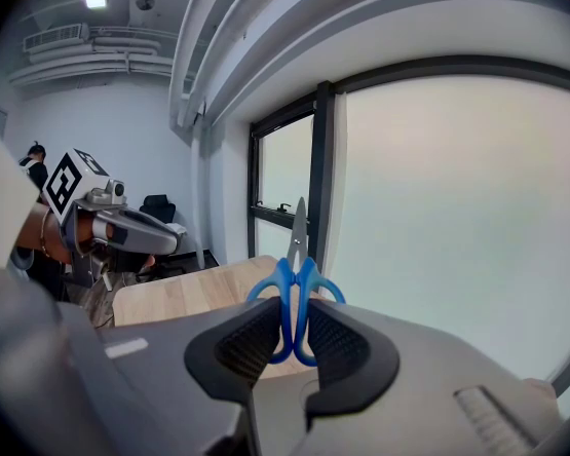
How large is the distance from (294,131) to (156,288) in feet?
4.067

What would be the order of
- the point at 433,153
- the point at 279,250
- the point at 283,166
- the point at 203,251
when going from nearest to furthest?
the point at 433,153
the point at 283,166
the point at 279,250
the point at 203,251

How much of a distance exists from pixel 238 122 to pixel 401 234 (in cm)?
161.0

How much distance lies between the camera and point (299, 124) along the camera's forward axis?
0.976 m

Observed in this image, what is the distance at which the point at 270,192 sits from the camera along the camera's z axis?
1.415m

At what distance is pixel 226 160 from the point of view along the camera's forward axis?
136.0 cm

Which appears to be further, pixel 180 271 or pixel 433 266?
pixel 180 271

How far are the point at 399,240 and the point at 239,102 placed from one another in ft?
4.665

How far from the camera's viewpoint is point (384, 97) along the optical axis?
53.3 centimetres

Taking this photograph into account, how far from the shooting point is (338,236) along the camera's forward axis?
2.940 feet

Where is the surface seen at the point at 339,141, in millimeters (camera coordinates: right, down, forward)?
(304, -495, 778)

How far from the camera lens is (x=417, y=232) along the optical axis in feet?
1.782

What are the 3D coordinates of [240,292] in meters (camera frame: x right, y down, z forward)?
(-0.177, 0.255, 0.587)

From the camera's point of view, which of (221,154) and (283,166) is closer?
(283,166)

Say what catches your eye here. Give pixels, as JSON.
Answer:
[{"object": "scissors", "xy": [295, 272]}]

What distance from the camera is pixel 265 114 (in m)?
1.174

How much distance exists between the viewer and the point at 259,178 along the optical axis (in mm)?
1506

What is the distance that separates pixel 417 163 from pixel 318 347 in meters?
0.768
